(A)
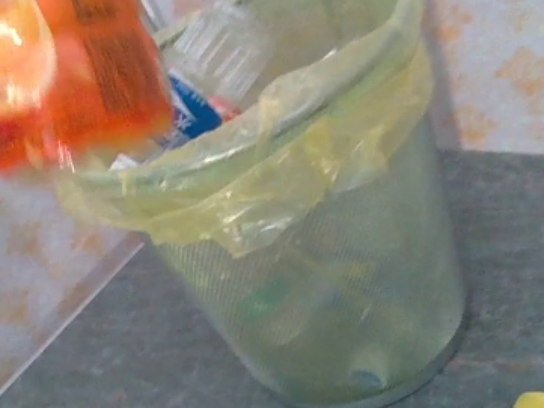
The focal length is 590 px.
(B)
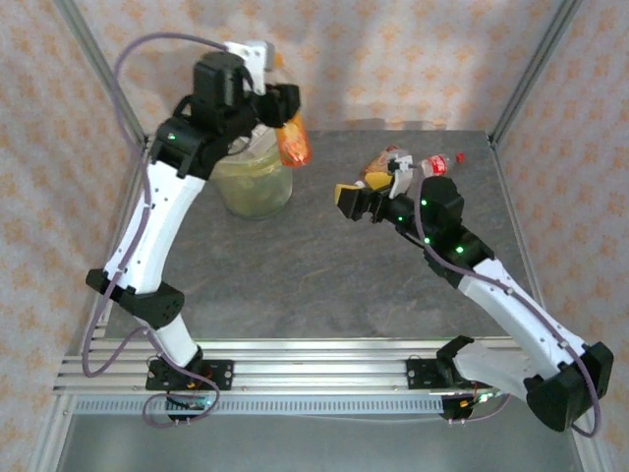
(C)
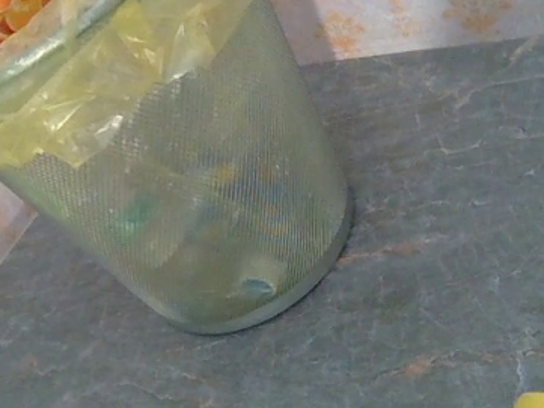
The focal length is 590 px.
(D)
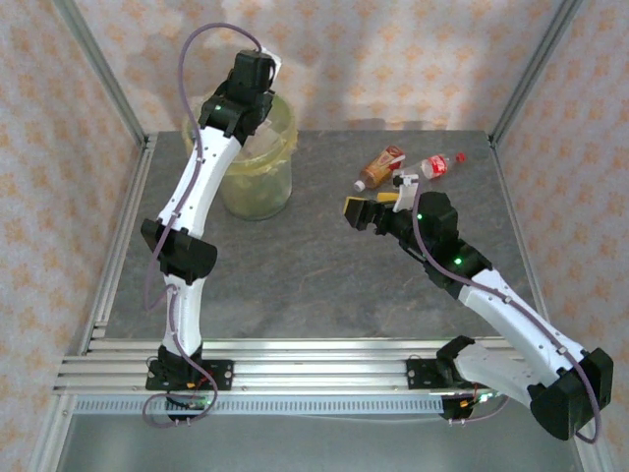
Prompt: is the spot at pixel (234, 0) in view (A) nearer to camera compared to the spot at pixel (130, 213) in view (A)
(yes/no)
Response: no

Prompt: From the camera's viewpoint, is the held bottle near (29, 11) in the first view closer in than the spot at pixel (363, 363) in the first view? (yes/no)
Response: yes

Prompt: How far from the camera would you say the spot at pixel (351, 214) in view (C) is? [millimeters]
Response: 499 mm

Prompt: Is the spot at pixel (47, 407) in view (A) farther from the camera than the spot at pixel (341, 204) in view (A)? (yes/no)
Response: yes

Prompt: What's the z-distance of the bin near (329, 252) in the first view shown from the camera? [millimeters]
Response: 358 mm

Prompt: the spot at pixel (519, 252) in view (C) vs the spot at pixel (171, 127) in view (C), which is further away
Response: the spot at pixel (519, 252) in view (C)

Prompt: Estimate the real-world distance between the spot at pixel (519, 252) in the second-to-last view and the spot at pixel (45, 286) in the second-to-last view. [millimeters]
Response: 477 mm

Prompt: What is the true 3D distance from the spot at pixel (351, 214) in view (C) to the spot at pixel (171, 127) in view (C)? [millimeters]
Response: 226 mm

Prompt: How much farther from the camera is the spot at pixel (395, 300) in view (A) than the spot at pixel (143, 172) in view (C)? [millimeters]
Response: 89 mm

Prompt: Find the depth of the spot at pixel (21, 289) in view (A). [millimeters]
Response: 768 mm

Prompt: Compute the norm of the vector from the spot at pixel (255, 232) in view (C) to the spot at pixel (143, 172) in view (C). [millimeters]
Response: 105 mm

